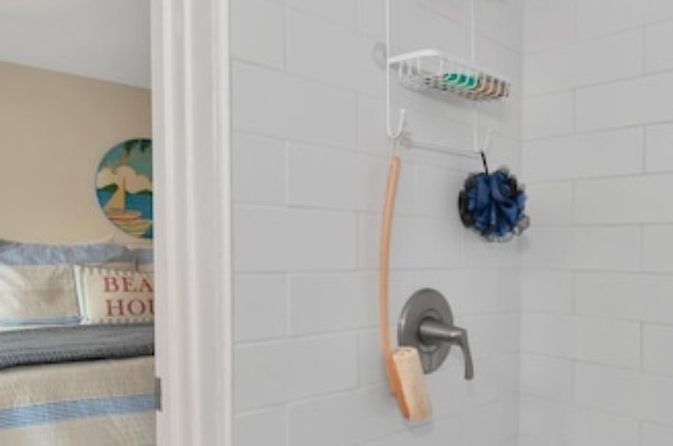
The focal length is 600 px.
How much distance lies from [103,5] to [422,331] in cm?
234

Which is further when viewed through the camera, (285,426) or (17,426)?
(17,426)

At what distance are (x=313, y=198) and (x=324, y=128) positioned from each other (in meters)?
0.12

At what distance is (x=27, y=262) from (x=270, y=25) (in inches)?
100

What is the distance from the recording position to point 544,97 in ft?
4.65

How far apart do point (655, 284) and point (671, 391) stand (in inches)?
8.8

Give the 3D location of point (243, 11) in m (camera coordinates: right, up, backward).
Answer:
(-0.14, 0.32, -0.92)

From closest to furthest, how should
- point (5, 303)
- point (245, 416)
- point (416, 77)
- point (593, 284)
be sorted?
point (245, 416), point (416, 77), point (593, 284), point (5, 303)

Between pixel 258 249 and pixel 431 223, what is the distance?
1.41 ft

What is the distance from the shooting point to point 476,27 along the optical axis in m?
1.32

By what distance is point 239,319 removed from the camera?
0.91 m

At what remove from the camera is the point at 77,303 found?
9.94ft

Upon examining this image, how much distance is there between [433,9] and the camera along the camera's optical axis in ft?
3.99

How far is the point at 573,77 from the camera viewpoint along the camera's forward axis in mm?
1362

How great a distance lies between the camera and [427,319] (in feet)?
3.89

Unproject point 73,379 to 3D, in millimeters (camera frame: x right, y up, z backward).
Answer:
(-907, -544, -2169)

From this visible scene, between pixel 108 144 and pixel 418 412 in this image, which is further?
pixel 108 144

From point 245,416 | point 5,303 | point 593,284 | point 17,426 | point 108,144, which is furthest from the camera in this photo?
point 108,144

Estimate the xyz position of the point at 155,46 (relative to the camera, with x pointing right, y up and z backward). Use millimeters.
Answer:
(-279, 277, -953)

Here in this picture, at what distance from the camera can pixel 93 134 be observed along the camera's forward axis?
3.86 meters

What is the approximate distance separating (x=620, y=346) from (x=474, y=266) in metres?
0.37

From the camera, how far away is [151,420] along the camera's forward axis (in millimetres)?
2326
